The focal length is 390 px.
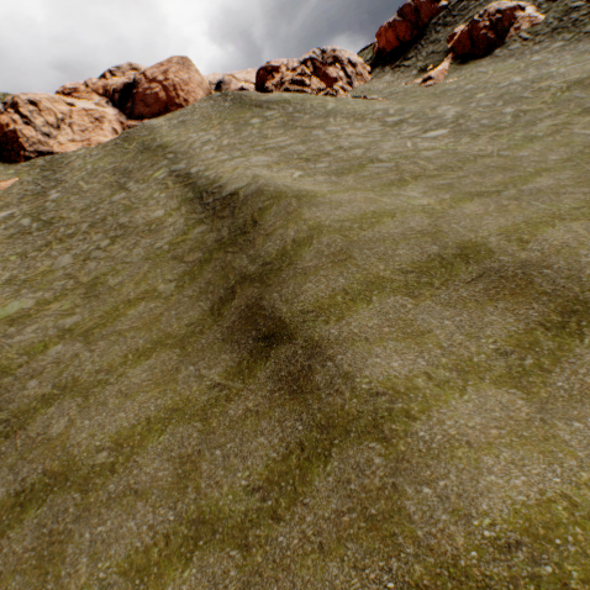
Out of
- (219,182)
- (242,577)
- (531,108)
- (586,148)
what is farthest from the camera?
(531,108)

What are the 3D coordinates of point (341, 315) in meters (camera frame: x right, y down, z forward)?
(1.18, 0.54, 9.98)

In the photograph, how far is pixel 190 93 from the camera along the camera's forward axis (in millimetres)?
41069

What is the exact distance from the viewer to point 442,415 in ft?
23.5

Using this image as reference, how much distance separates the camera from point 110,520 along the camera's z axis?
786 cm

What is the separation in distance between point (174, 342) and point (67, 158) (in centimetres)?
3084

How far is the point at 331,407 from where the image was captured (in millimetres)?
7917

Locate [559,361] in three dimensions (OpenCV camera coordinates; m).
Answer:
(5.46, 1.38, 7.97)

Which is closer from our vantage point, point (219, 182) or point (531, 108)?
point (219, 182)

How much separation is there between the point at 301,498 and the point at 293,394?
228 centimetres

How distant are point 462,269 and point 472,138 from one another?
42.9 ft

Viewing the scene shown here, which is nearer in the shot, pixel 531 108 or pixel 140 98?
pixel 531 108

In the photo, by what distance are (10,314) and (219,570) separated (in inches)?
595

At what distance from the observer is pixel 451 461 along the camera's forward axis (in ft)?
20.9

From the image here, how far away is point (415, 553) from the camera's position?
545cm

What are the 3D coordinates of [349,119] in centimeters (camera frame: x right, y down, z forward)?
(380, -1200, 2796)

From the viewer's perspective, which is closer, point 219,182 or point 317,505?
point 317,505

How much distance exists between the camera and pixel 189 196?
20548 millimetres

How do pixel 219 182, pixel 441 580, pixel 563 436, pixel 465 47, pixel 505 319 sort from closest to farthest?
pixel 441 580, pixel 563 436, pixel 505 319, pixel 219 182, pixel 465 47

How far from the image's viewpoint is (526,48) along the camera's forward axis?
30577mm

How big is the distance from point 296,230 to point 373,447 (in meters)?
8.36

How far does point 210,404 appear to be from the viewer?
373 inches

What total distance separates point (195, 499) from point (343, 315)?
5312 millimetres
